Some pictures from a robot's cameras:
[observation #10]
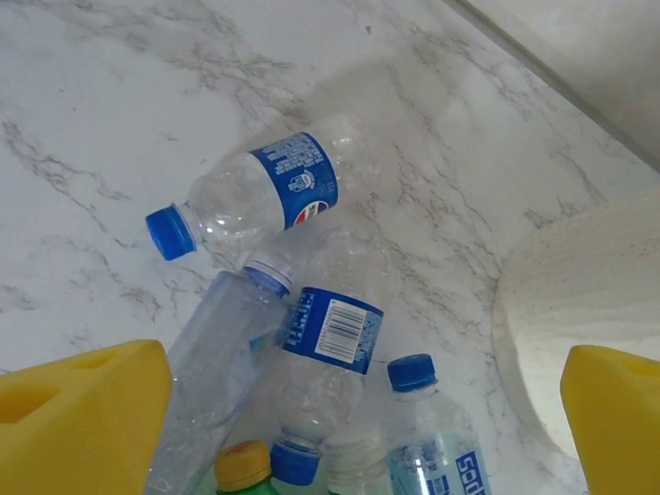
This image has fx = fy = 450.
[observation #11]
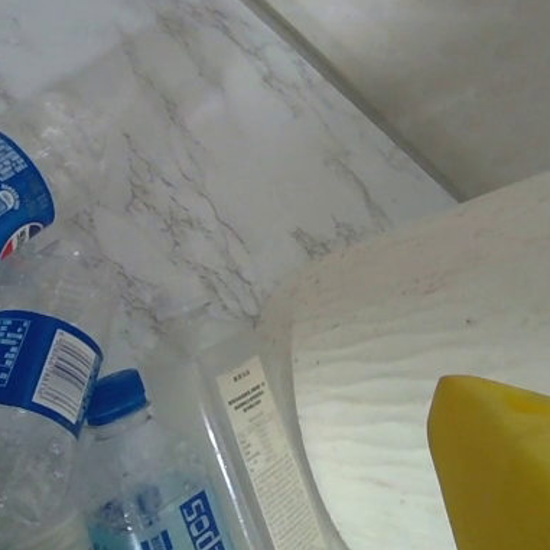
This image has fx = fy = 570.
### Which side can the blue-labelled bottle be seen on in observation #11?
Left.

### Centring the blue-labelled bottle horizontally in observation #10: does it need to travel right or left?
Left.

